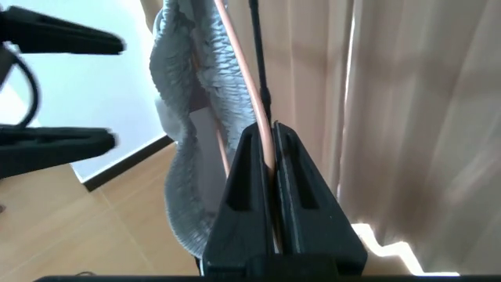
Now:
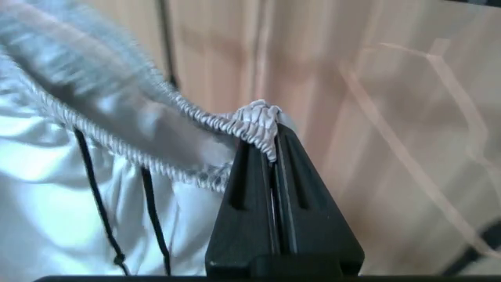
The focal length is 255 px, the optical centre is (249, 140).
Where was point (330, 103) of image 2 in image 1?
[435, 102]
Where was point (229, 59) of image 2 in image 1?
[315, 69]
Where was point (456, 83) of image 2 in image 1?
out of view
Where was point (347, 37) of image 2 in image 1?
[456, 27]
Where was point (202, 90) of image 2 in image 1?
[286, 102]
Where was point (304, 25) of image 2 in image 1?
[400, 23]
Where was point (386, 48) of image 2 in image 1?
out of view
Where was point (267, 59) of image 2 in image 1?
[357, 63]
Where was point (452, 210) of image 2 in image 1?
out of view
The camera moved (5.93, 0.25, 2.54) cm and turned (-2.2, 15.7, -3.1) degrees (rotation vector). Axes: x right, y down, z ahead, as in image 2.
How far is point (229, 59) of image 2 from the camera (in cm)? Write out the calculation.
In image 1: (315, 69)
Lens distortion: small
Corrected for the turn = (315, 69) rotated by (2.2, -15.7, 3.1) degrees = (248, 63)
Disparity in x = 248 - 229 = 19 px
Pixels from centre = 248 - 249 = -1 px
Depth = (focal length * move right - pixels from centre * move ahead) / disparity = (255 * 5.93 - (-1) * 2.54) / 19 = (1512.15 - (-2.54)) / 19 = 1514.69 / 19 = 79.7 cm
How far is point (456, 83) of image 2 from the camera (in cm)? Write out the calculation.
In image 1: out of view, so can't triangulate
Depth ≈ 55.1 cm
